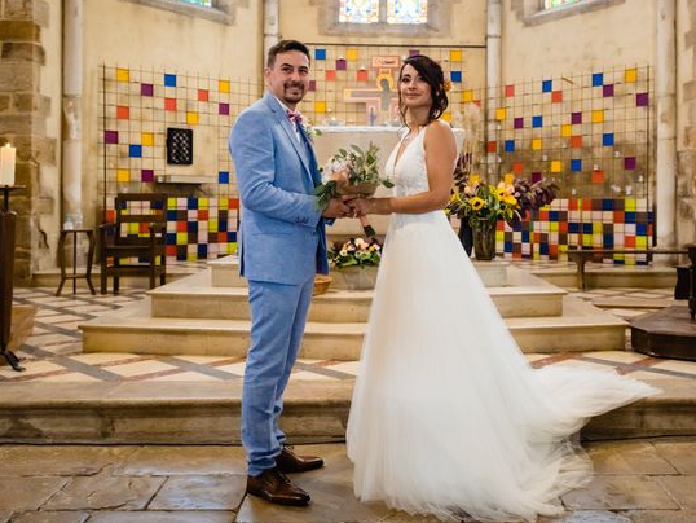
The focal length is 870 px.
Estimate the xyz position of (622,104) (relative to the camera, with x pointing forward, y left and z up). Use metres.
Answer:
(9.29, -2.96, 1.69)

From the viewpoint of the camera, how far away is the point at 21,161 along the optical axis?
8.15 m

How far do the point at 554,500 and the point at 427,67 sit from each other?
146 cm

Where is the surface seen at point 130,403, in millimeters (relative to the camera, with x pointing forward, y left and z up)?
(3491, 873, -567)

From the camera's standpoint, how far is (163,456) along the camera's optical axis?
10.8 ft

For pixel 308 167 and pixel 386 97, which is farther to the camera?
pixel 386 97

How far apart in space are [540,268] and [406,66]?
600 cm

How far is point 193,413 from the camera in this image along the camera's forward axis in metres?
3.51

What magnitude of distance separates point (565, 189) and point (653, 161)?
1056 millimetres

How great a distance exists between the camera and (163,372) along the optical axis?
14.4 ft

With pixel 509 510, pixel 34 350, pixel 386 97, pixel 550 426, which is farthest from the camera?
pixel 386 97

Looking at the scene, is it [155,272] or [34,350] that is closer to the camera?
[34,350]

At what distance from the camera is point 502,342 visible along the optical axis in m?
3.03

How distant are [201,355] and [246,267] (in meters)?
2.23

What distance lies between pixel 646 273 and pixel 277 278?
20.9 feet

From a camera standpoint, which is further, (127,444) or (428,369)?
(127,444)

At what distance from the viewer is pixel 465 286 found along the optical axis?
294 cm

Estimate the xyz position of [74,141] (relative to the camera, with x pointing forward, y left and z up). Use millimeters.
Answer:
(8812, 2760, 1208)

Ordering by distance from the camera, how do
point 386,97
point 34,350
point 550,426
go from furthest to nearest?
point 386,97
point 34,350
point 550,426

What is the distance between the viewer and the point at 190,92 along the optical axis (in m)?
9.83

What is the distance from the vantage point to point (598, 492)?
284 centimetres

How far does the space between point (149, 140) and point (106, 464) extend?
6817 millimetres

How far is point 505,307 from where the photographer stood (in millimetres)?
5351
